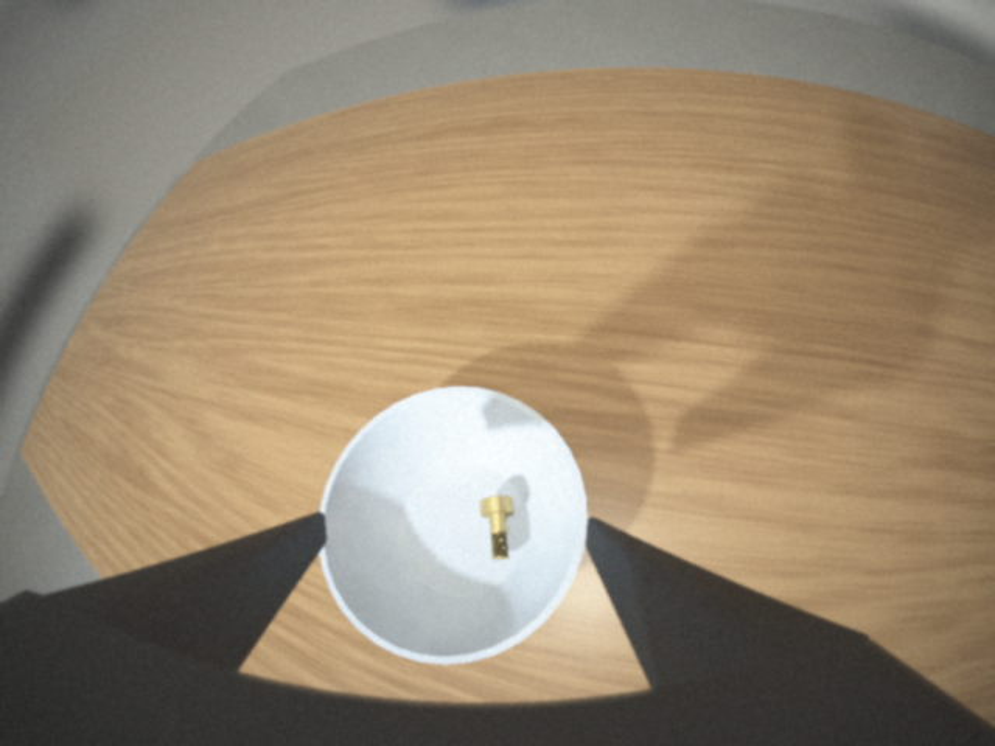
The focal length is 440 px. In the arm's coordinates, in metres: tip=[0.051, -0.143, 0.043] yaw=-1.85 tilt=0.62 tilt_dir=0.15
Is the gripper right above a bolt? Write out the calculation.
Bolt: at (498, 522)
Where the gripper would land if lowered straight down: (493, 551)
Offset right in the image ≈ 0.005 m
Offset up in the image ≈ 0.011 m
Image right, in the arm's axes = (cos(yaw), sin(yaw)) = (cos(-1.85), sin(-1.85)) = (-0.276, -0.961)
Image up, in the arm's axes = (-sin(yaw), cos(yaw)) = (0.961, -0.276)
Move = offset right × image right + offset up × image up = 0.005 × (-0.276, -0.961) + 0.011 × (0.961, -0.276) = (0.009, -0.008) m
Goal = tip + move = (0.051, -0.143) + (0.009, -0.008) = (0.060, -0.151) m
Distance to move = √(0.009² + (-0.008)²) = 0.012 m
Lined up (within 0.02 m)? 0.012 < 0.02, so yes
